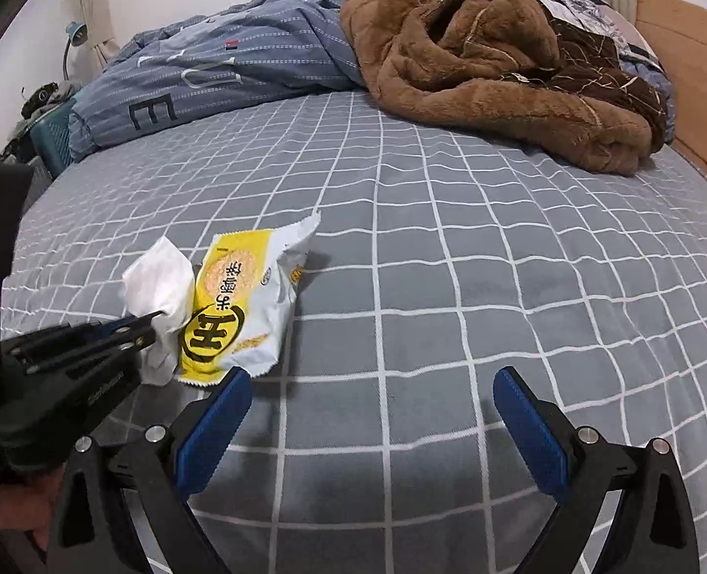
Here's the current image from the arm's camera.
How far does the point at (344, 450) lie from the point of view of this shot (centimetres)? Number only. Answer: 12.3
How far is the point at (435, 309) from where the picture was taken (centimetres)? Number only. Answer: 17.0
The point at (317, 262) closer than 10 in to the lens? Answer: yep
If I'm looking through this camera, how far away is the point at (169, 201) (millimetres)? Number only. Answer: 299
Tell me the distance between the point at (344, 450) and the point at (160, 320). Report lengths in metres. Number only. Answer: 0.120
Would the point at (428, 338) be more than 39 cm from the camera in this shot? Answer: nope
